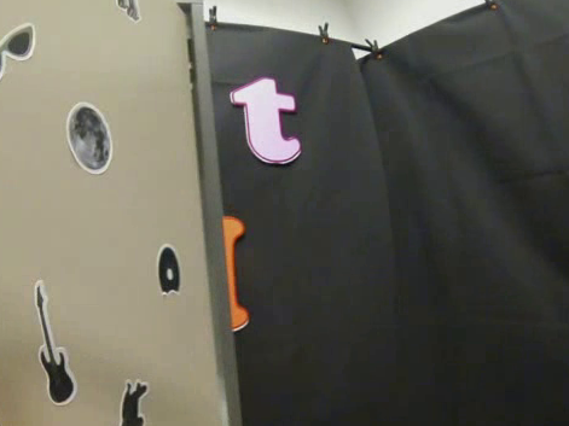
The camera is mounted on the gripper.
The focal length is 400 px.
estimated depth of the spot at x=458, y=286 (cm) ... 97.2
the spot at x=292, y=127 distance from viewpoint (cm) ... 103.9
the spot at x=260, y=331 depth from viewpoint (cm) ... 91.4
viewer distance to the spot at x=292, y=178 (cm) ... 101.4
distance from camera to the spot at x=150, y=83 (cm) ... 31.8
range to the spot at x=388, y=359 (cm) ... 107.4
